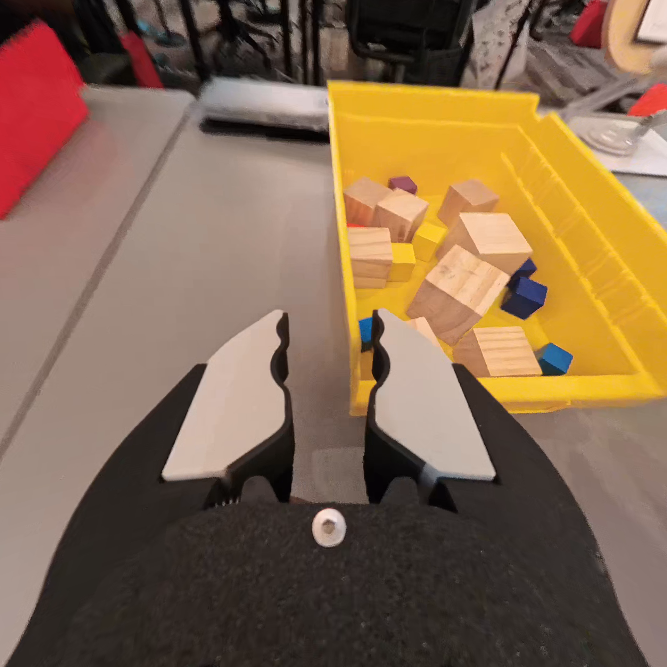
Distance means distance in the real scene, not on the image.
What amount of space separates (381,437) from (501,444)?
0.093 feet

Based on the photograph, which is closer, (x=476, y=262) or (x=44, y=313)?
(x=476, y=262)

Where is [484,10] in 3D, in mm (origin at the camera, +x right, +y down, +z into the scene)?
(860, -1844, 1598)

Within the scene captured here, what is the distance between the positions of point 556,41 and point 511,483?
493.5cm

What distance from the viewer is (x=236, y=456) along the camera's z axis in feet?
0.212

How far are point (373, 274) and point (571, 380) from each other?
0.162 m

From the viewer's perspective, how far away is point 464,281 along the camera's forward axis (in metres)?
0.215

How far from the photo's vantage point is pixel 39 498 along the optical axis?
17.5 centimetres

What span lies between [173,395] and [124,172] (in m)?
0.444

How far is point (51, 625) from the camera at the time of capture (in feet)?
0.137

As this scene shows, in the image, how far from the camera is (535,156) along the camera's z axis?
27.3cm

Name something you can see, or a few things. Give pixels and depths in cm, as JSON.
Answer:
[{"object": "dark flat case", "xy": [263, 108], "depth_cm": 38.3}, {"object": "red box", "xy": [29, 108], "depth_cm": 34.9}, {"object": "table", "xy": [180, 288], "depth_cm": 26.1}, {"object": "yellow box", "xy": [433, 144], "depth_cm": 31.3}]

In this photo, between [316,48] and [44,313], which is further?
[316,48]

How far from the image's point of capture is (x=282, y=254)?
29.1 centimetres

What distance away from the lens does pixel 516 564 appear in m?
0.045

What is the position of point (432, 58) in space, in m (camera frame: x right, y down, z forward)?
(0.424, -1.176, 1.197)

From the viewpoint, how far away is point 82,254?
0.985 ft

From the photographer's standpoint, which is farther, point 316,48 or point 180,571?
point 316,48
